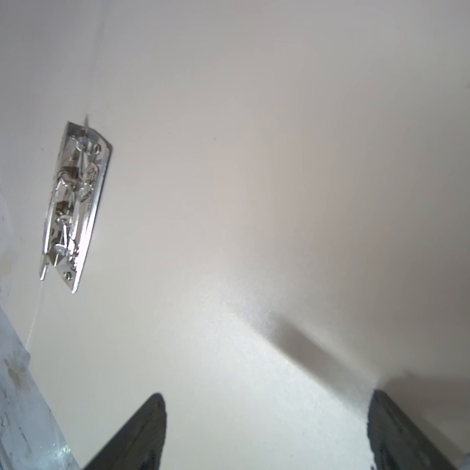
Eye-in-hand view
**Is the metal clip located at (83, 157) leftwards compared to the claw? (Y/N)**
Y.

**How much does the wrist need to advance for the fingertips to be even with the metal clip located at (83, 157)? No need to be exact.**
About 0.12 m.

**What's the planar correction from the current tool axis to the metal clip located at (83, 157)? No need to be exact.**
Left 0.11 m, up 0.06 m.

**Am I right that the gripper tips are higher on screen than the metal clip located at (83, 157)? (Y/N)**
N.

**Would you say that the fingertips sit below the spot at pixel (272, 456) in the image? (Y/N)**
N.

